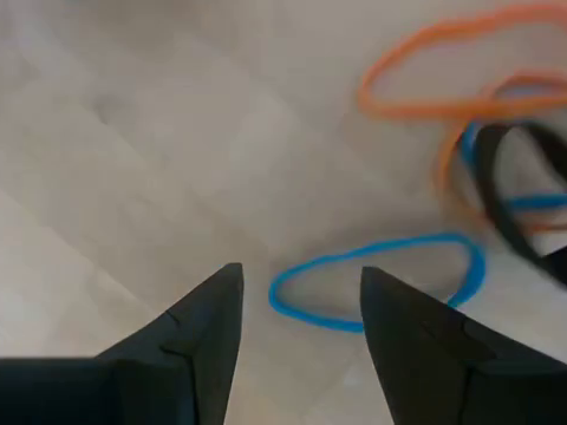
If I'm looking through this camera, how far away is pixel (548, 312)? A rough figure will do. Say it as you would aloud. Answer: One hundred forty millimetres.
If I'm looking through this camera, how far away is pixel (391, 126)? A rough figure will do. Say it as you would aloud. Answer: One hundred thirty-six millimetres.
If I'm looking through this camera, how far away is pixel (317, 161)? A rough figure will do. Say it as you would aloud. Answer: One hundred thirty-nine millimetres.
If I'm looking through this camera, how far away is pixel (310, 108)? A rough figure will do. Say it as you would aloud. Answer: One hundred thirty-seven millimetres.
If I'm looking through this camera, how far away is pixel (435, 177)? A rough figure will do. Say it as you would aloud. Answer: One hundred thirty-seven millimetres.
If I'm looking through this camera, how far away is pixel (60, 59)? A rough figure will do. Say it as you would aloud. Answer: One hundred forty millimetres.
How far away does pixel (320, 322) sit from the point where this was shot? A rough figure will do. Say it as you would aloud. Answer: One hundred forty-five millimetres.
